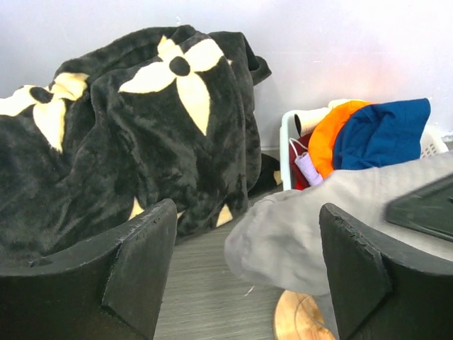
[request] Which lateral direction increases the gripper's distance from the grey hat seen at (x=284, y=234)?
A. right
B. left
[reply] B
[request] Quick one: is the lilac hat seen at (x=305, y=168) right or left of the gripper in the frame?
A. left
B. right
[reply] B
[request] The grey hat seen at (x=284, y=234) is the goal: which vertical direction on screen gets the lilac hat seen at (x=305, y=168) there?
A. down
B. up
[reply] A
[request] relative to the camera, is the grey hat seen at (x=284, y=234) farther or closer than the lilac hat seen at (x=305, y=168)?
A. closer
B. farther
[reply] A
